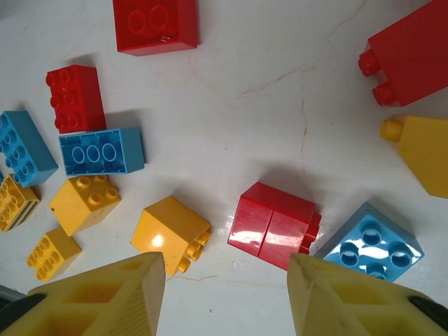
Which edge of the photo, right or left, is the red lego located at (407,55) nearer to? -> right
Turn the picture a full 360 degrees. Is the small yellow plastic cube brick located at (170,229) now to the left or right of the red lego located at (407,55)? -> left
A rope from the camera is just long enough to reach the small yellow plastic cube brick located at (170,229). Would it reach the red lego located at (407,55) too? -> yes
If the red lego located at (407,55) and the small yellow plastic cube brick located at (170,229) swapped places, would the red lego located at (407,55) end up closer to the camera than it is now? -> no
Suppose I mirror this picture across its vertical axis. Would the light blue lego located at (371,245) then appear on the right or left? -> left
